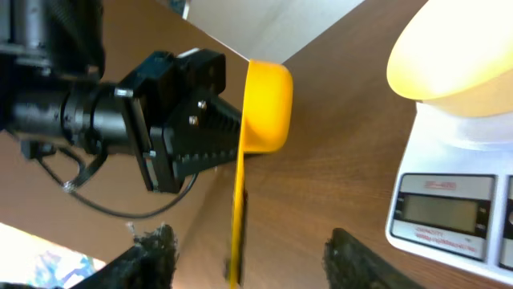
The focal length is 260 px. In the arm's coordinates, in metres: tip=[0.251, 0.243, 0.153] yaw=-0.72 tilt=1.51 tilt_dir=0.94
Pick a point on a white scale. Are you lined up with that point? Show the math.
White scale: at (450, 221)
Where the gripper would land if it went straight down: (253, 239)
Offset right in the picture ≈ 0.028 m
Offset up in the picture ≈ 0.065 m
Picture right, in the arm's axes = (cos(yaw), sin(yaw)) = (cos(-0.72), sin(-0.72)) = (0.752, -0.659)
Picture up, in the arm's axes = (-sin(yaw), cos(yaw)) = (0.659, 0.752)
Move = offset right × picture right + offset up × picture up = 0.028 × (0.752, -0.659) + 0.065 × (0.659, 0.752) = (0.064, 0.030) m
Goal = tip + move = (0.251, 0.243) + (0.064, 0.030) = (0.315, 0.273) m
Distance to move = √(0.064² + 0.030²) = 0.071 m
Lined up (within 0.02 m)? 0.071 ≥ 0.02, so no
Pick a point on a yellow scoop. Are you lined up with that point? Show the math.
Yellow scoop: at (268, 91)
Where the gripper would land if it went straight down: (253, 239)
Offset right in the picture ≈ 0.026 m
Offset up in the picture ≈ 0.087 m
Picture right, in the arm's axes = (cos(yaw), sin(yaw)) = (cos(-0.72), sin(-0.72)) = (0.752, -0.659)
Picture up, in the arm's axes = (-sin(yaw), cos(yaw)) = (0.659, 0.752)
Move = offset right × picture right + offset up × picture up = 0.026 × (0.752, -0.659) + 0.087 × (0.659, 0.752) = (0.077, 0.048) m
Goal = tip + move = (0.251, 0.243) + (0.077, 0.048) = (0.328, 0.291) m
Distance to move = √(0.077² + 0.048²) = 0.091 m
Lined up (within 0.02 m)? 0.091 ≥ 0.02, so no
